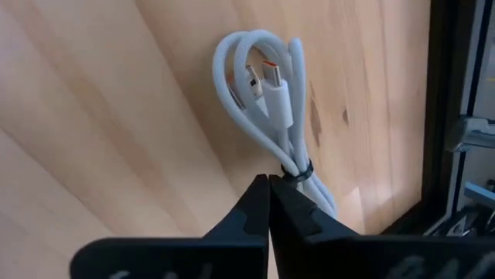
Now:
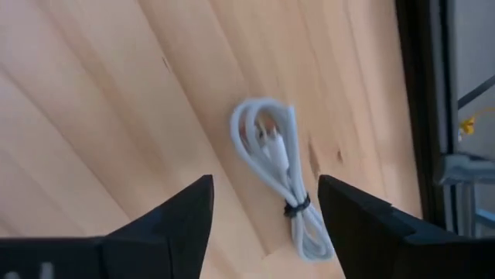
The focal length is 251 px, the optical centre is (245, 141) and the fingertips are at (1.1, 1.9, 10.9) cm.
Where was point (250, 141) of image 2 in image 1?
[242, 91]
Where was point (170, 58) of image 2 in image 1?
out of view
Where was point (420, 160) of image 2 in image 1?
[433, 122]
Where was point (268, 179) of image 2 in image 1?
[264, 141]
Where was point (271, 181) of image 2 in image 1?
[268, 144]
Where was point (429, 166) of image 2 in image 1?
[442, 128]
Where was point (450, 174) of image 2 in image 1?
[468, 138]
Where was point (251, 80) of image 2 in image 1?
[242, 9]
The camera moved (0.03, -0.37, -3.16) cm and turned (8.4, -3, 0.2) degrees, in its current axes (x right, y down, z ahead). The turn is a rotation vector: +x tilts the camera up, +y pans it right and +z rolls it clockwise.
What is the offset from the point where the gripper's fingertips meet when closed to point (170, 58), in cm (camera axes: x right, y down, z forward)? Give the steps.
Match in image 1: out of view, so can't triangulate
Estimated depth ≈ 11.7 cm
Right of the camera = (x − centre x) × depth ÷ focal length = (170 − 245) × 11.7 ÷ 251 = -3.5 cm
Down from the camera = (y − centre y) × depth ÷ focal length = (58 − 141) × 11.7 ÷ 251 = -3.9 cm
Offset = (right, down, depth) − fingertips = (-3.5, -3.9, 11.7) − (1.1, 1.9, 10.9) = (-4.6, -5.8, 0.8) cm
Between the fingers? no
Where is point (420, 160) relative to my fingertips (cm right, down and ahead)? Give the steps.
Match in image 1: (433, 122)
Lens distortion: small
Without the rotation = (433, 122) rotated by (-8.4, 3, -0.2) degrees = (454, 158)
Parallax in x = 454 − 420 = 34 px
Pixels from centre = 454 − 245 = 209 px
Depth = (focal length × move right − pixels from centre × move ahead) ÷ parallax = (251 × 0.03 − 209 × (-3.16)) ÷ 34 = (7.53 − (-660.44)) ÷ 34 = 667.97 ÷ 34 = 19.6 cm
Right of the camera = (x − centre x) × depth ÷ focal length = (420 − 245) × 19.6 ÷ 251 = 13.7 cm
Down from the camera = (y − centre y) × depth ÷ focal length = (160 − 141) × 19.6 ÷ 251 = 1.5 cm
Offset = (right, down, depth) − fingertips = (13.7, 1.5, 19.6) − (1.1, 1.9, 10.9) = (12.6, -0.4, 8.7) cm
Between the fingers? no
